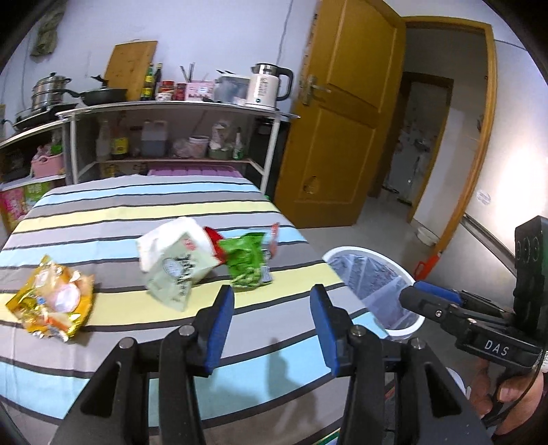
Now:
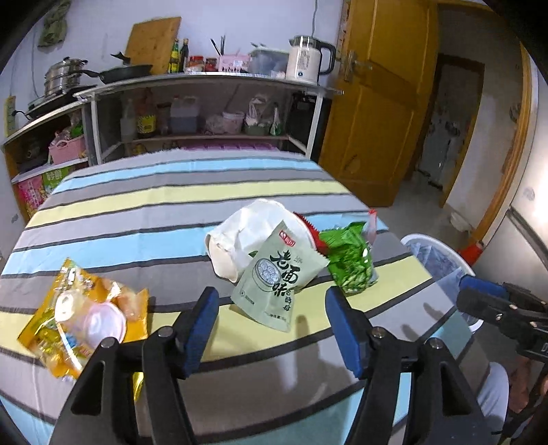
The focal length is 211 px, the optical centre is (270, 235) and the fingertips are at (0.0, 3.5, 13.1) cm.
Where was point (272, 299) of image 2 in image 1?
[175, 287]
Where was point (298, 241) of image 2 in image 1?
[199, 247]
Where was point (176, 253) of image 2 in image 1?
[119, 255]
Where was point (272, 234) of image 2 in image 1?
[178, 241]
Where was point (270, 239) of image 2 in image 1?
[175, 244]
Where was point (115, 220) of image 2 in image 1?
[81, 231]
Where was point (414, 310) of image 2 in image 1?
[306, 308]
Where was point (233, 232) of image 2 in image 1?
[151, 239]
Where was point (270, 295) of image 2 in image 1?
[173, 284]
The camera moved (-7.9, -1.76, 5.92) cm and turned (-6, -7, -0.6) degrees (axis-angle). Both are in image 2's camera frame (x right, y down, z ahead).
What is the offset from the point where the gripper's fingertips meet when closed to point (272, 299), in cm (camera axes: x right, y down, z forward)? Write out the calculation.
Match in image 1: (175, 287)
Lens distortion: too large to triangulate
Depth by eye ≈ 15.9 cm
Right of the camera ≈ 0.1 cm
Down from the camera ≈ 5.0 cm
From the fingertips = (right, down, depth) - fingertips = (0.1, 5.0, 15.9) - (0.0, 3.5, 13.1) = (0.1, 1.5, 2.8) cm
If I closed now, would that point be between the fingertips? no
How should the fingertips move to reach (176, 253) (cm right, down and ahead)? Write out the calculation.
Match in image 1: (119, 255)
Lens distortion: too large to triangulate
Depth by eye ≈ 19.2 cm
Right of the camera ≈ -9.3 cm
Down from the camera ≈ 1.8 cm
From the fingertips = (right, down, depth) - fingertips = (-9.3, 1.8, 19.2) - (0.0, 3.5, 13.1) = (-9.3, -1.7, 6.1) cm
If I closed now, would that point be between the fingertips? no
